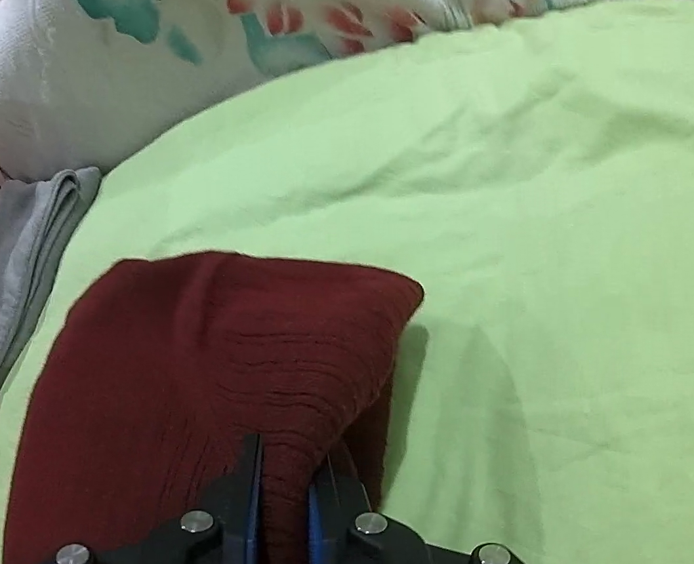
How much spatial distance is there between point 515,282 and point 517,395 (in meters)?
0.061

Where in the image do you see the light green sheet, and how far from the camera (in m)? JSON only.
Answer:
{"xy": [579, 236], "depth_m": 0.190}

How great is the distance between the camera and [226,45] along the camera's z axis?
397 mm

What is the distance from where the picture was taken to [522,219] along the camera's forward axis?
0.218 metres

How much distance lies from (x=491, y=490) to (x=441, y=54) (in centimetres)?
35.3

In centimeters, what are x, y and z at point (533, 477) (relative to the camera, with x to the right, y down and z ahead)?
(7.6, 7.2, 13.3)

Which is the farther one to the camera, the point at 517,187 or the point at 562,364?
the point at 517,187

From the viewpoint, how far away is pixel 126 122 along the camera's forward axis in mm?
475

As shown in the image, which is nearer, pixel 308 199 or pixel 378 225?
pixel 378 225

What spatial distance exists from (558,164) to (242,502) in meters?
0.249

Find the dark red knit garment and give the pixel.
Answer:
[218,355]

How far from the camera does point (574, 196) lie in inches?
8.12

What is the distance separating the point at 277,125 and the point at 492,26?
0.245 m

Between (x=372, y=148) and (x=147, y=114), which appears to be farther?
(x=147, y=114)

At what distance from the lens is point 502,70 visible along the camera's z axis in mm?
281

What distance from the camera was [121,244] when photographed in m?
0.392

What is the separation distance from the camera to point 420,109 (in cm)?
29.5

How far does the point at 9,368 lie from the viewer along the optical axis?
1.256 feet

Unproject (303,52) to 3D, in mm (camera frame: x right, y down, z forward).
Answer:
(-38, -260, 403)

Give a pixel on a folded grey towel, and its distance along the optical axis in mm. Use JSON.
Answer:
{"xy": [2, 309], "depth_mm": 411}
